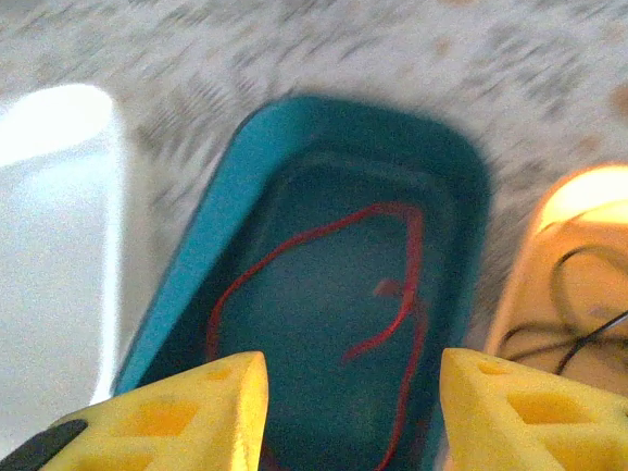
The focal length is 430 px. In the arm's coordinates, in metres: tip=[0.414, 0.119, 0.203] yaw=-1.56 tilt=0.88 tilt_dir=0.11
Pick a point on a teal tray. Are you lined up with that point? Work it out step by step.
Teal tray: pixel (310, 160)
Spot straight below the gripper: (387, 392)
Offset right in the picture: about -0.049 m
Offset up in the picture: about 0.162 m
Picture right, in the arm's axes = (cos(yaw), sin(yaw)) = (cos(-1.56), sin(-1.56)) = (0.011, -1.000)
Picture up, in the arm's axes = (-sin(yaw), cos(yaw)) = (1.000, 0.011)
Move = offset right * picture right + offset up * picture up = -0.049 * (0.011, -1.000) + 0.162 * (1.000, 0.011) = (0.161, 0.051) m
New position = tip + move = (0.414, 0.119) + (0.161, 0.051) = (0.575, 0.170) m
Length of the move = sqrt(0.161^2 + 0.051^2) = 0.169 m
Lined up (within 0.02 m)? 0.169 >= 0.02, so no
